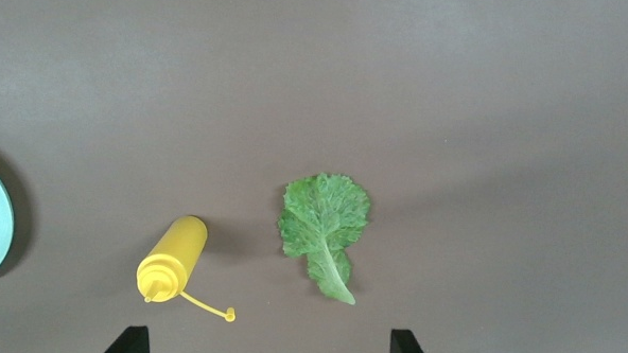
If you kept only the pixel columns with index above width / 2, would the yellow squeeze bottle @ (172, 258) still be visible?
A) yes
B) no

B)

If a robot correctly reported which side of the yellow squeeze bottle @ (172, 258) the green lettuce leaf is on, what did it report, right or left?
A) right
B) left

A)

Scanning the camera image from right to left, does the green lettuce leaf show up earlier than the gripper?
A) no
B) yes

B)

